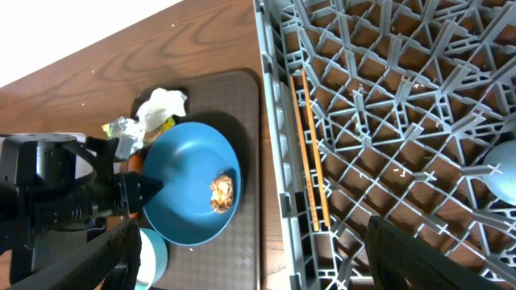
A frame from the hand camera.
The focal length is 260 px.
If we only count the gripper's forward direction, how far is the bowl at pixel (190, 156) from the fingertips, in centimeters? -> Estimated 36.7 centimeters.
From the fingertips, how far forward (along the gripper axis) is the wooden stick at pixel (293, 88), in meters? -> 0.339 meters ahead.
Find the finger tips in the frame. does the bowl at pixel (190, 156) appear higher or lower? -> The bowl at pixel (190, 156) is higher in the frame.
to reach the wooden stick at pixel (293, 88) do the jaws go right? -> yes
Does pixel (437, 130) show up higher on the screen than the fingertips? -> Yes.
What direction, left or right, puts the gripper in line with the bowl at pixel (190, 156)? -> Left, that's it.
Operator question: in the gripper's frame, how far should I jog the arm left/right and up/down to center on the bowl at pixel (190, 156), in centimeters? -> Move 12.5 centimeters to the left and 15.6 centimeters down.
